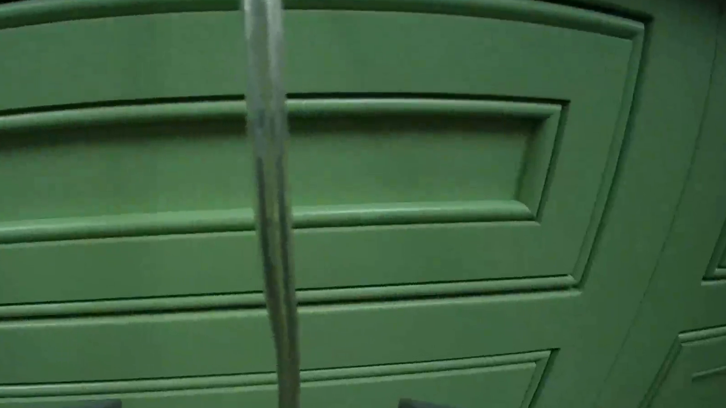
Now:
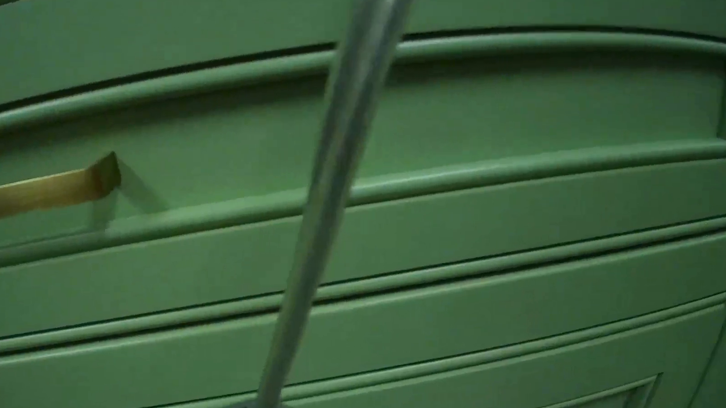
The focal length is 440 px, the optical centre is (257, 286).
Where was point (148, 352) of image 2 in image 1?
out of view
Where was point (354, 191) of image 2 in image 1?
[123, 224]
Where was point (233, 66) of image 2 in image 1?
[9, 112]
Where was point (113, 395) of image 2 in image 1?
out of view
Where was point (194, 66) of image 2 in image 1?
out of view
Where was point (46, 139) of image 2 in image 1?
out of view
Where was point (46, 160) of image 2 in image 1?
out of view
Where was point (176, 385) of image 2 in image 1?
out of view
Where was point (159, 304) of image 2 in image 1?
out of view
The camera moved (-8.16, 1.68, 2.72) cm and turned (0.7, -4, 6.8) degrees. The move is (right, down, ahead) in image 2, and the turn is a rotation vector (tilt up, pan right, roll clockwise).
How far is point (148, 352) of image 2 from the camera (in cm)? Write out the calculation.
Same point in image 1: out of view, so can't triangulate
Estimated depth ≈ 18.5 cm
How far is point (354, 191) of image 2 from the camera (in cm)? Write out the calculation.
Same point in image 1: (123, 224)
Lens distortion: small
Corrected for the turn = (123, 224) rotated by (-0.7, 4, -6.8) degrees = (150, 245)
Disparity in x = 150 - 354 = -204 px
Pixels from centre = 150 - 257 = -107 px
Depth = (focal length · move right - pixels from centre · move ahead) / disparity = (440 · (-8.16) - (-107) · 2.72) / (-204) = (-3590.4 - (-291.04)) / (-204) = -3299.36 / (-204) = 16.2 cm
